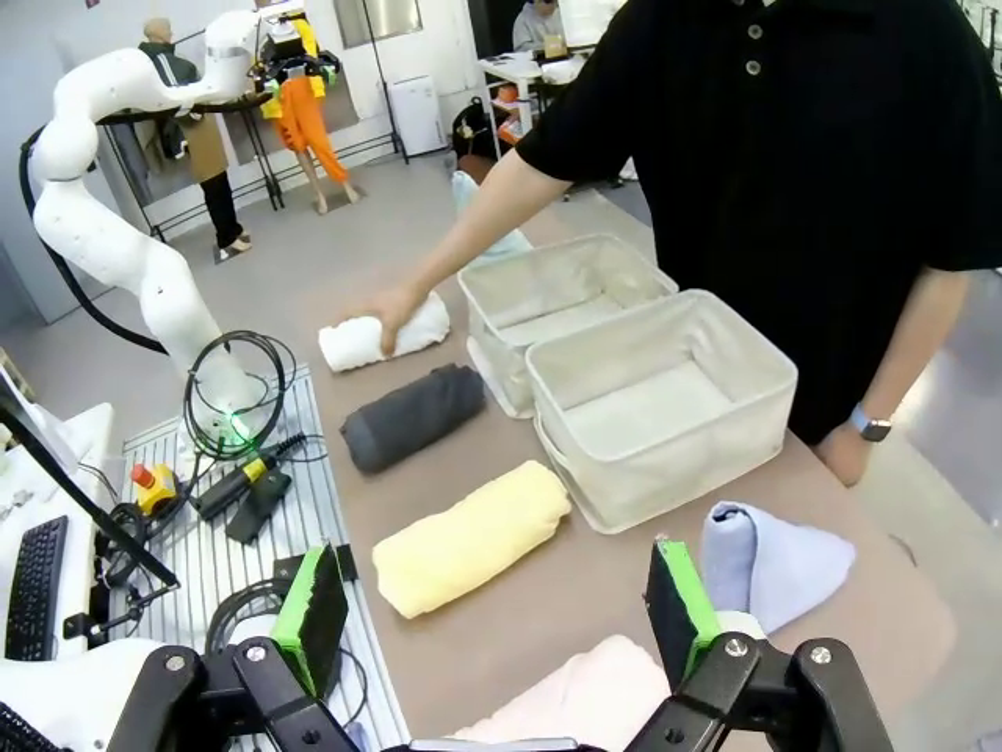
Suppose the gripper picks items starting from the bottom of the frame and working up. Which of the forearm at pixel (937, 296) or the yellow roll does it pick second? the forearm
If a zoomed-in crop is centered on the forearm and I want it on the yellow roll instead, which way do I slide the crop, left or right? left
Where, right or left, would the forearm be in a top-bottom flipped copy of the picture? right
